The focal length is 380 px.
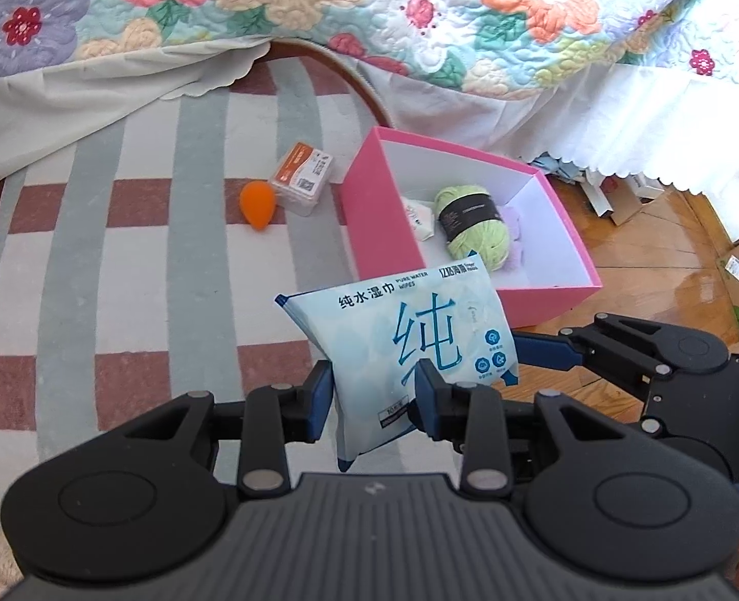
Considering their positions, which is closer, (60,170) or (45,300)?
(45,300)

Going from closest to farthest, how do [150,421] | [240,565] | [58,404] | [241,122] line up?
1. [240,565]
2. [150,421]
3. [58,404]
4. [241,122]

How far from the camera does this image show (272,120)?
456 millimetres

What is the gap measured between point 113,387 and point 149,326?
0.068 m

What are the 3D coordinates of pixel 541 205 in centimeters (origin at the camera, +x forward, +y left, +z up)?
(51.2, -25.5, 13.9)

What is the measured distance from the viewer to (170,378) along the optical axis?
11.62 inches

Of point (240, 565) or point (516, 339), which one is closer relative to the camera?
point (240, 565)

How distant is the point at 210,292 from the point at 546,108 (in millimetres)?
590

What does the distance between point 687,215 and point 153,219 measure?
2.024 m

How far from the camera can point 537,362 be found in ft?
0.614

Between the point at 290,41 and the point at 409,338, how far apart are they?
1.346ft

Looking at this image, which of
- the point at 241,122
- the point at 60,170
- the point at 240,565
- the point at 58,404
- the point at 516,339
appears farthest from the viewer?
the point at 241,122

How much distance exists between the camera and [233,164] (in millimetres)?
425

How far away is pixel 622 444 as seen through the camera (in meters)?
0.063

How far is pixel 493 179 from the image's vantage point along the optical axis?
20.01 inches

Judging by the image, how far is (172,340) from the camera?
0.311 meters

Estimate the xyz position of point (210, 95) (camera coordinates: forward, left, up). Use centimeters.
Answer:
(41.3, 20.7, 26.2)

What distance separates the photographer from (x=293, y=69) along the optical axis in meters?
0.437

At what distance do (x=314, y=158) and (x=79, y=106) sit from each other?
308 mm

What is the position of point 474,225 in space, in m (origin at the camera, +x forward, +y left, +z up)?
(0.447, -0.128, 0.091)

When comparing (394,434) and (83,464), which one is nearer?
(83,464)

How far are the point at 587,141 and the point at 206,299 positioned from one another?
2.132 ft

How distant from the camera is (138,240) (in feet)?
1.103
